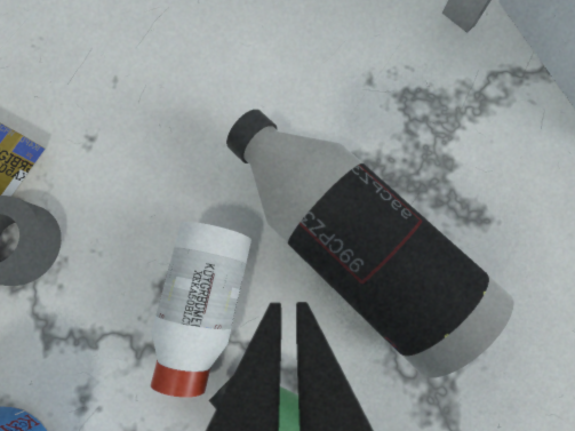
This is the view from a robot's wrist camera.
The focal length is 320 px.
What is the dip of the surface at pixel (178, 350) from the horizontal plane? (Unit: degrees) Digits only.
26
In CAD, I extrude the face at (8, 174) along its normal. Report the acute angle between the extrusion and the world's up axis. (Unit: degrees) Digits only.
90
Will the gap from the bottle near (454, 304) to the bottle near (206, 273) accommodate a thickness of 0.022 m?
no
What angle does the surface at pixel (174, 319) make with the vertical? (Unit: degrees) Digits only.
77
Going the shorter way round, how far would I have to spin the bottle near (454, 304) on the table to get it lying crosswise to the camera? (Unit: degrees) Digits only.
45
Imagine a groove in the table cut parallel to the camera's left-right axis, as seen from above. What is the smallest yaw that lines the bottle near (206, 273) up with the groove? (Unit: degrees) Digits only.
78
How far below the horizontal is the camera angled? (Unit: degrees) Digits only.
75
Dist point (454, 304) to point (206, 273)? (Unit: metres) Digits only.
0.123
